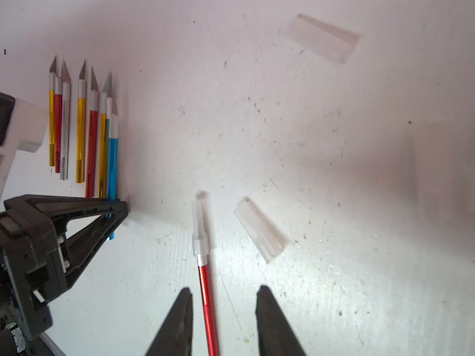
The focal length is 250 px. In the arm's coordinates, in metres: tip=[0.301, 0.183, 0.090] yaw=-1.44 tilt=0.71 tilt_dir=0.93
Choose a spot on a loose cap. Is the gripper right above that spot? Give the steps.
Loose cap: at (262, 229)
Where the gripper would land: (292, 243)
Gap right in the picture ≈ -0.020 m
Gap up in the picture ≈ 0.007 m
Picture right, in the arm's axes = (cos(yaw), sin(yaw)) = (cos(-1.44), sin(-1.44)) = (0.130, -0.991)
Picture up, in the arm's axes = (-sin(yaw), cos(yaw)) = (0.991, 0.130)
Move = gap right * picture right + gap up * picture up = -0.020 * (0.130, -0.991) + 0.007 * (0.991, 0.130) = (0.004, 0.021) m
Goal = tip + move = (0.301, 0.183) + (0.004, 0.021) = (0.305, 0.204) m
Length of the move = sqrt(0.004^2 + 0.021^2) = 0.021 m
Lined up (within 0.02 m)? 0.021 >= 0.02, so no
